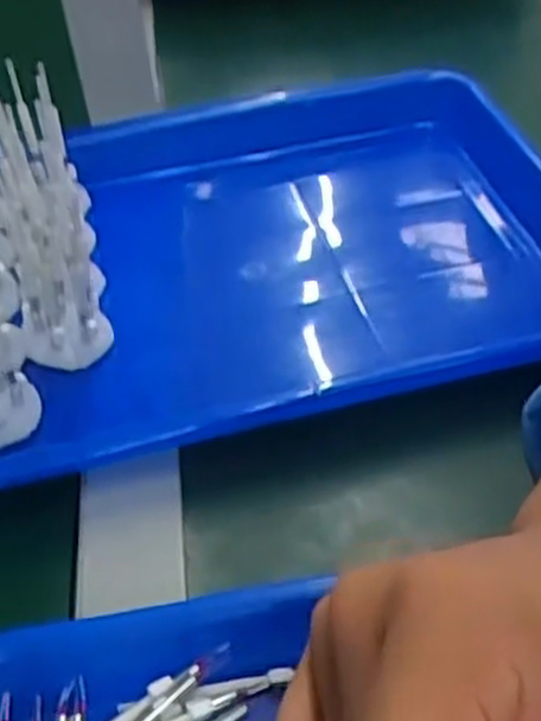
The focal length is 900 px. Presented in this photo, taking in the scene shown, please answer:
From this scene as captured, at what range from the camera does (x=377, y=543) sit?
13.48 inches

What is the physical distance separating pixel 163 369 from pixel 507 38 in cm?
51.7

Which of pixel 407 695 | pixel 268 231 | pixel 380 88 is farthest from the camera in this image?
pixel 380 88

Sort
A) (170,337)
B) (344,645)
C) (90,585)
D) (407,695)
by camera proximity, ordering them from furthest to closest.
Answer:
1. (170,337)
2. (90,585)
3. (344,645)
4. (407,695)

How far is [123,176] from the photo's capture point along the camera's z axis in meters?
0.53

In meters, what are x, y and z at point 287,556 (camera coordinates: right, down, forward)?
(0.006, 0.075, 0.340)

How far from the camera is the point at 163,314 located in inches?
17.71

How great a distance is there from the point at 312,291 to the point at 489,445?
12.4cm

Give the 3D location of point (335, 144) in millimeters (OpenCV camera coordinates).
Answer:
(39, -126, 550)

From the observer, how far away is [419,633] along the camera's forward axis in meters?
0.17

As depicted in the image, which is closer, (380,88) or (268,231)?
(268,231)

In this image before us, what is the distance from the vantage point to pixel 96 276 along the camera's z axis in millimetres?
452

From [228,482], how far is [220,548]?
0.03m

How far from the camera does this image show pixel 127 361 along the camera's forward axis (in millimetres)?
428

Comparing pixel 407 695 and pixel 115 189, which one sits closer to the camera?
pixel 407 695

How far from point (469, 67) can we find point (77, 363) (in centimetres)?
51.5

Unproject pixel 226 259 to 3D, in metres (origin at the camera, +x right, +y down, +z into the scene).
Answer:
(-0.022, -0.051, 0.477)

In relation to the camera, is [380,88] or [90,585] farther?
[380,88]

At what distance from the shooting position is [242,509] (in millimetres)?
357

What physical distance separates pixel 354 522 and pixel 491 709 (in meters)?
0.19

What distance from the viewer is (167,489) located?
369mm

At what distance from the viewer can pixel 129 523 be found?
1.195 ft

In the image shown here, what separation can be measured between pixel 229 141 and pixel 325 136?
56 millimetres
